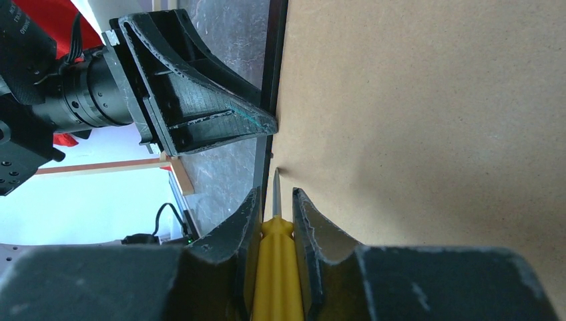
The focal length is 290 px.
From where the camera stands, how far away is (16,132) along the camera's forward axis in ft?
0.738

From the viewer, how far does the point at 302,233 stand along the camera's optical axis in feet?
0.294

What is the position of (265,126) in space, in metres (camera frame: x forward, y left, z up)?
(0.221, 0.012, 0.027)

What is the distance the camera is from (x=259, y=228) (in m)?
0.111

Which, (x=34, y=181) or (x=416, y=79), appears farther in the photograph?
(x=34, y=181)

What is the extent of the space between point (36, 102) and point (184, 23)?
0.132m

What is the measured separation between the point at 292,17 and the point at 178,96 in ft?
0.322

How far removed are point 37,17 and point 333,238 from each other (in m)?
0.537

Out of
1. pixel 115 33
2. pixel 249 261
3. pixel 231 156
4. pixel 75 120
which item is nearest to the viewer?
pixel 249 261

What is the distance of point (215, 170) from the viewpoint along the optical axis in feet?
1.469

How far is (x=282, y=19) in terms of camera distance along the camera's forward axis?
0.660 feet

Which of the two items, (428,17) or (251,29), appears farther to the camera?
(251,29)

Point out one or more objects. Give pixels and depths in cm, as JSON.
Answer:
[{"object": "yellow-handled screwdriver", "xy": [275, 267], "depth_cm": 9.9}, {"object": "board", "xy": [434, 100], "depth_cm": 11.6}]

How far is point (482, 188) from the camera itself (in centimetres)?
10.5

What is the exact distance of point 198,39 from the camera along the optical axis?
0.781ft

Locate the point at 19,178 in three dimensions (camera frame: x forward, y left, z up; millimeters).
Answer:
(251, 230, -15)

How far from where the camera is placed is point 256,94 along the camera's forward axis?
245 millimetres

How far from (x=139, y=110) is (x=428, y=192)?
19.3cm
